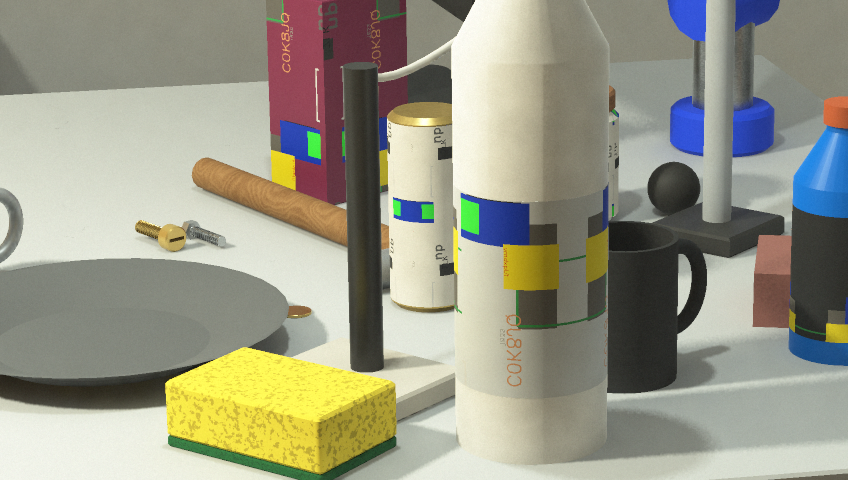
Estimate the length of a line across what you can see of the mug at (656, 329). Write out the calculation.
True size ≈ 10.3 cm
Edges: (656, 389), (657, 224)
Size in the image = sqrt((657 - 656)^2 + (389 - 224)^2) = 165 px
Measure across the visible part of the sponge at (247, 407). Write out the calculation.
True size ≈ 13.6 cm
Edges: (166, 389), (396, 442)
Size in the image = sqrt((396 - 166)^2 + (442 - 389)^2) = 236 px
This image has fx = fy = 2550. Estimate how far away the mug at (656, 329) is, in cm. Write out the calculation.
Distance = focal length * true size / size in the image = 2550 * 10.3 / 165 = 159.2 cm
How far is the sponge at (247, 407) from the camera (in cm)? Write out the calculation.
Distance = focal length * true size / size in the image = 2550 * 13.6 / 236 = 146.9 cm
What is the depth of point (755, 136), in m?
2.077
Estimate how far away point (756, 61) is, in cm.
241.1
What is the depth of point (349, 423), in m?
1.432
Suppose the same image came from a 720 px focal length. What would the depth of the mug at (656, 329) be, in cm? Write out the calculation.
Distance = focal length * true size / size in the image = 720 * 10.3 / 165 = 44.9 cm
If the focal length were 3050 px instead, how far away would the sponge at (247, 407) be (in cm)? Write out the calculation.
Distance = focal length * true size / size in the image = 3050 * 13.6 / 236 = 175.8 cm
